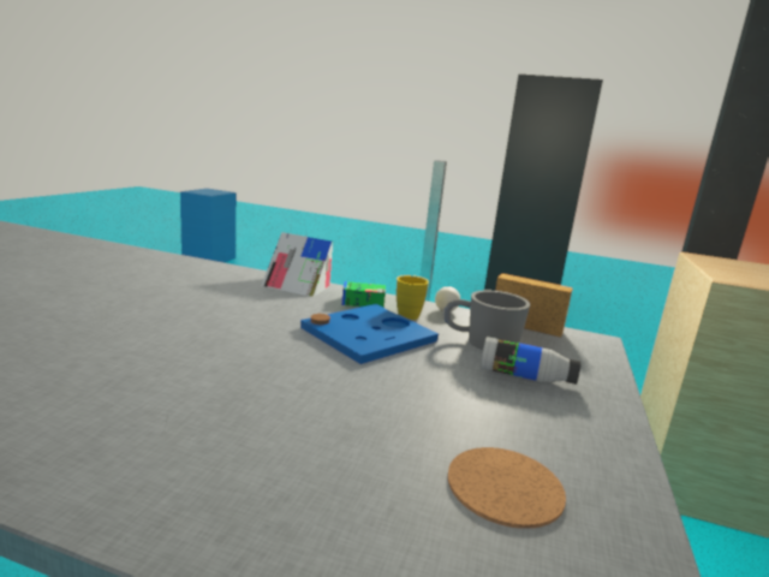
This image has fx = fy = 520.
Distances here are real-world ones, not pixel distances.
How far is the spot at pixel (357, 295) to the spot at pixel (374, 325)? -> Approximately 0.114m.
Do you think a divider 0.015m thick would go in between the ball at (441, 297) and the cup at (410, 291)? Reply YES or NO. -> YES.
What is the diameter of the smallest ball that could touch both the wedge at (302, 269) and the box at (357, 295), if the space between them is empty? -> Approximately 0.044m.
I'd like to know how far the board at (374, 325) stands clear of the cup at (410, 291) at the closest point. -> Approximately 0.013m.
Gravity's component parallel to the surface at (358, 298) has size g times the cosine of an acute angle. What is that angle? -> Approximately 0 deg.
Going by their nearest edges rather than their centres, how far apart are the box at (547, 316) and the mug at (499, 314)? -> Approximately 0.051m.
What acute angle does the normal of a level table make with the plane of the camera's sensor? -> Approximately 17 deg.
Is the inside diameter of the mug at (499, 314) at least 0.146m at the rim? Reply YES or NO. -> NO.
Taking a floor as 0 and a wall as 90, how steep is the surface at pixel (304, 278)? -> Approximately 52 deg.
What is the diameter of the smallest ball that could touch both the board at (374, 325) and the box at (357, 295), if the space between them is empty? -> Approximately 0.016m.
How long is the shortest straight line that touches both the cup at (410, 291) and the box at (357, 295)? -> Approximately 0.024m.
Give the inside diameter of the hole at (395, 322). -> Approximately 0.043m.
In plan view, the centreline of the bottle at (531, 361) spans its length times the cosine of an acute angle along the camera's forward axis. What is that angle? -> Approximately 73 deg.
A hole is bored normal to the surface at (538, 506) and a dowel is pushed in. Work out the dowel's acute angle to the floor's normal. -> Approximately 0 deg.
